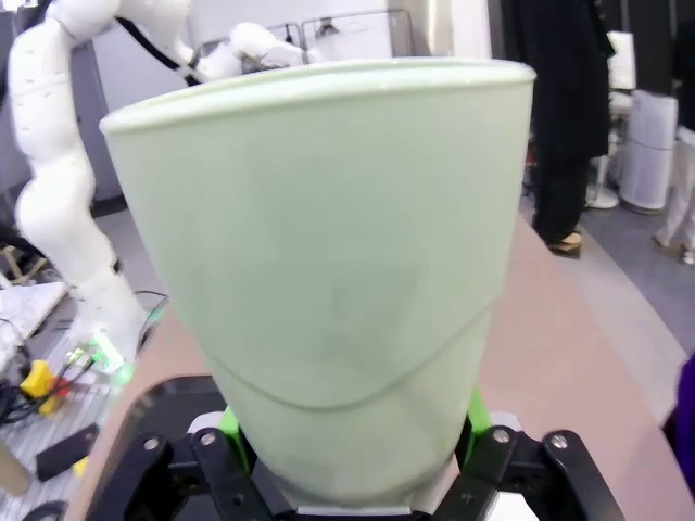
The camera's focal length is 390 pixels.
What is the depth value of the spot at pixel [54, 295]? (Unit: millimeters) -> 842 mm
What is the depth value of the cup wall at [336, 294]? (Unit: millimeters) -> 60 mm
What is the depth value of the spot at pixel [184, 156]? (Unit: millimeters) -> 49 mm
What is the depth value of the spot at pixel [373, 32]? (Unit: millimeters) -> 3239 mm
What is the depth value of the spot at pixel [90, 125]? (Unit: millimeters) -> 3714 mm
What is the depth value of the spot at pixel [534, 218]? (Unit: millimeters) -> 2135 mm
